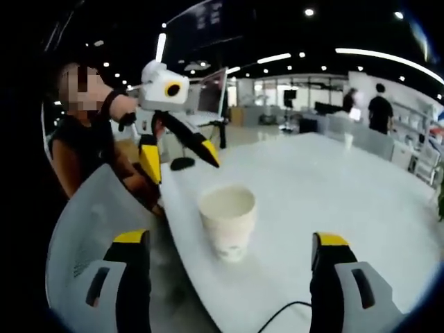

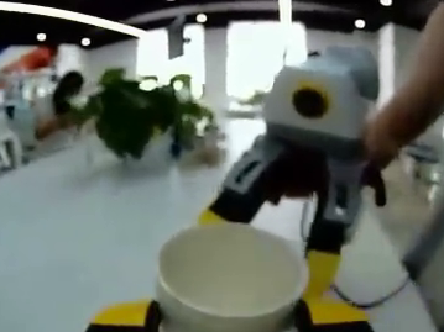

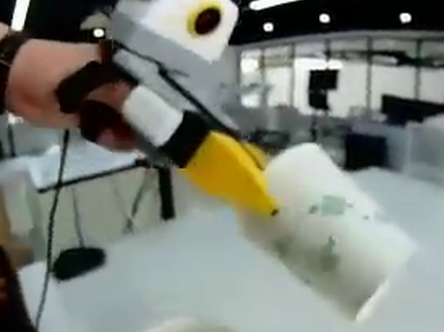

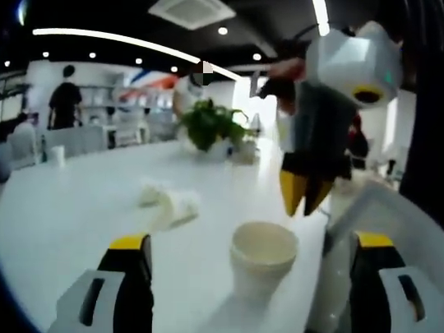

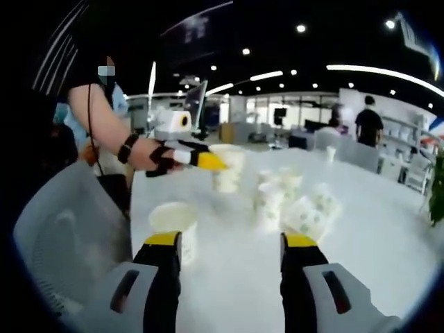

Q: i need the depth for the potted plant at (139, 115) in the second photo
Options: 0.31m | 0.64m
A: 0.64m
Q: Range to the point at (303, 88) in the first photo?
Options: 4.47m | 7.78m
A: 4.47m
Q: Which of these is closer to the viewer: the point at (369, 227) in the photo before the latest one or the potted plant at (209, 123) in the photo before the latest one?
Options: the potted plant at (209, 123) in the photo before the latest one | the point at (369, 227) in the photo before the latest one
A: the point at (369, 227) in the photo before the latest one
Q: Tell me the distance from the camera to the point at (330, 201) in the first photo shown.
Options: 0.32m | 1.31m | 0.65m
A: 0.32m
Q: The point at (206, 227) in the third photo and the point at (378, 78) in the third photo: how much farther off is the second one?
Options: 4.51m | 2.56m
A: 4.51m
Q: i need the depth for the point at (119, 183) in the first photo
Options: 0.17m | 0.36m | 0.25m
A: 0.25m
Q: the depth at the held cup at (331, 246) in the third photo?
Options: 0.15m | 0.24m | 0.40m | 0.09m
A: 0.15m
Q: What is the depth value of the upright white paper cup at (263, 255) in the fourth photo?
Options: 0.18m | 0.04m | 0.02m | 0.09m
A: 0.18m
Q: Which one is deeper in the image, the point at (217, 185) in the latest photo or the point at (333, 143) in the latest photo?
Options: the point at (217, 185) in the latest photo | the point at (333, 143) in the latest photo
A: the point at (333, 143) in the latest photo
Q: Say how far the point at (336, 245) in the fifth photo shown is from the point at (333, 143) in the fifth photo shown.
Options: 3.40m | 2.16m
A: 2.16m
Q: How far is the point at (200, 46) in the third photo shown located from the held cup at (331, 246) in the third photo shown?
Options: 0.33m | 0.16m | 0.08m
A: 0.16m
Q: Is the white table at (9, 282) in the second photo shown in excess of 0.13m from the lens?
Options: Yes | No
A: Yes
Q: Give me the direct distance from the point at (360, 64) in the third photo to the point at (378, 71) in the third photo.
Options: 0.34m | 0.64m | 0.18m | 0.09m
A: 0.34m
